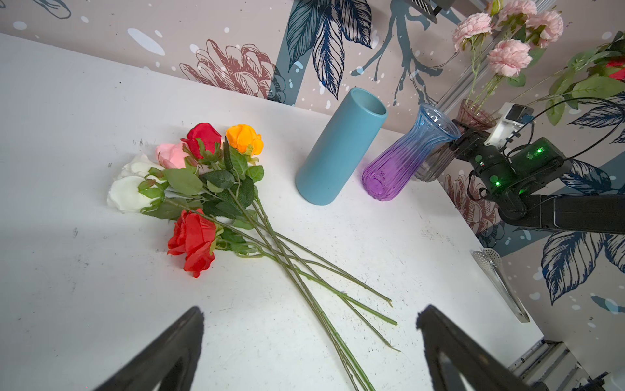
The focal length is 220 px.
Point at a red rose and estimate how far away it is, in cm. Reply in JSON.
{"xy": [192, 239], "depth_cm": 27.5}
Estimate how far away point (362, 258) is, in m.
0.443
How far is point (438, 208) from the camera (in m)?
0.693
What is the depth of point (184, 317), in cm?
8.4
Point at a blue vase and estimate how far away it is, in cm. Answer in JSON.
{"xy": [356, 121], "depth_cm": 34.0}
